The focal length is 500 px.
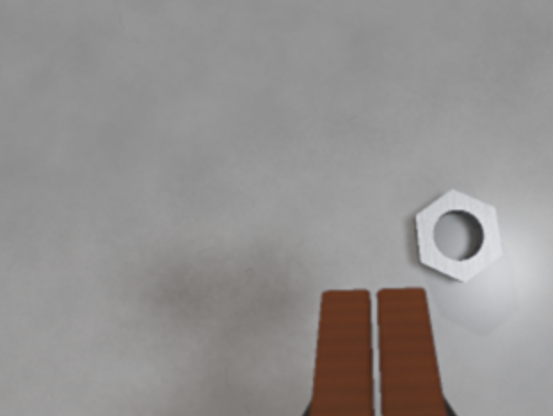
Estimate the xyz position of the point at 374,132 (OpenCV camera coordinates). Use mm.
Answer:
(53, -41, 263)

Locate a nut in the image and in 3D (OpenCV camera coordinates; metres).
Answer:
[480,226], at (0.099, 0.009, 0.229)

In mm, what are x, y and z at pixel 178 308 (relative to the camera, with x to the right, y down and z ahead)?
(-48, 50, 274)

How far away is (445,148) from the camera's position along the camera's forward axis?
0.832 ft

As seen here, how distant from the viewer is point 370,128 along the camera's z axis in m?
0.264

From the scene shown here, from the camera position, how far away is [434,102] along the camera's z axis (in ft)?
0.846

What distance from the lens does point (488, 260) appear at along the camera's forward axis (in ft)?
0.732

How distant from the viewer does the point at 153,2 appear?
0.302 meters

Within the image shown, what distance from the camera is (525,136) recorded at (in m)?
0.245

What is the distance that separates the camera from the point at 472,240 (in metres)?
0.245

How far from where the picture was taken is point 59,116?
0.995 feet
